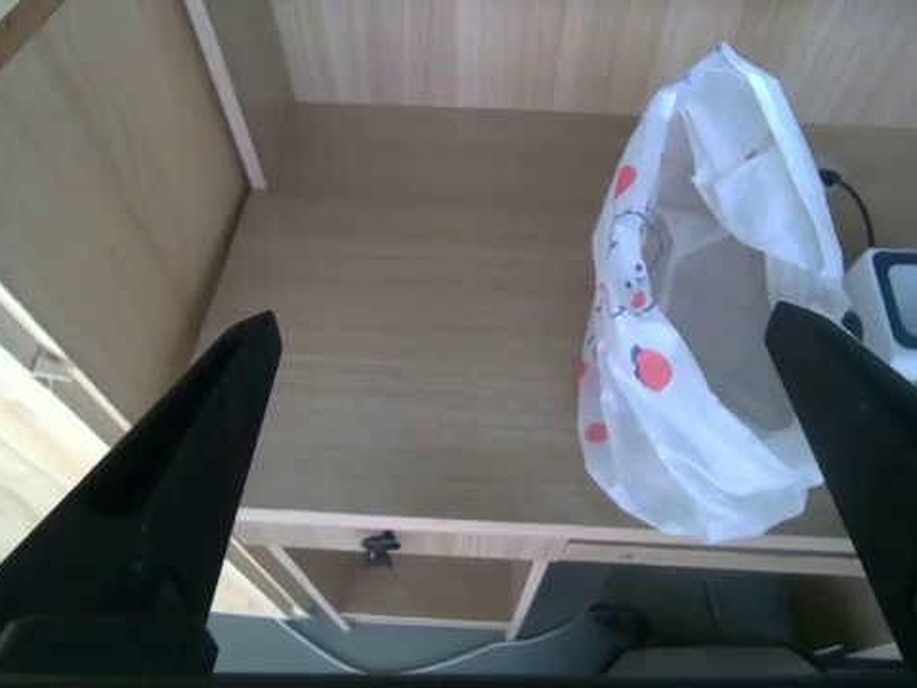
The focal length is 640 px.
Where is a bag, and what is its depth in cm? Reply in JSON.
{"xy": [703, 327], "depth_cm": 54.6}
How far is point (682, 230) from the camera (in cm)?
59.4
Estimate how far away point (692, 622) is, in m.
1.084
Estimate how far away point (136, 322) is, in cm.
48.5
